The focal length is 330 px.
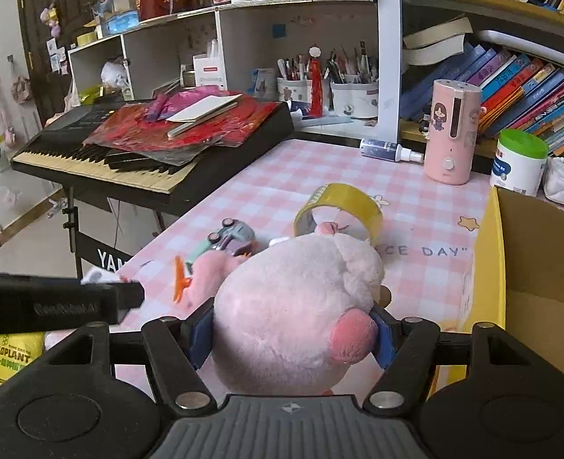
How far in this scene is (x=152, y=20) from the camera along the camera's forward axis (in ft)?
2.320

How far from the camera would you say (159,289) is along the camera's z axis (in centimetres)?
35.2

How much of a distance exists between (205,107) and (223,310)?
2.115 ft

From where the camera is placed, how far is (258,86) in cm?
80.8

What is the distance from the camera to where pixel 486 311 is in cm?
17.9

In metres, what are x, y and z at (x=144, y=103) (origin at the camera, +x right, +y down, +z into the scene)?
(-0.376, -0.340, 0.803)

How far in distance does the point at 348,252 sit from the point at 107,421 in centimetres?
10.5

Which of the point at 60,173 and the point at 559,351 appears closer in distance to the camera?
the point at 559,351

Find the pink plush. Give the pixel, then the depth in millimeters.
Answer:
(297, 312), 108 millimeters

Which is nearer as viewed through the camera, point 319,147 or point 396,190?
point 396,190

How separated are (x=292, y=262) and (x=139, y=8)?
910mm

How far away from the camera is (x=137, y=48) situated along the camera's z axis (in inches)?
34.66

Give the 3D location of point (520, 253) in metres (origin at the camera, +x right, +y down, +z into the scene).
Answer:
(0.244, 0.025, 0.275)

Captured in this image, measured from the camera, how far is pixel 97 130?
29.60 inches

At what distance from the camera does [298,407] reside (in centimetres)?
5.5

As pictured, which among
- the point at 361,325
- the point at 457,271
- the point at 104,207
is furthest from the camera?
the point at 104,207

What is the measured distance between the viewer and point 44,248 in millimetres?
1716

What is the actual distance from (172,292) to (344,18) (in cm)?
79.6
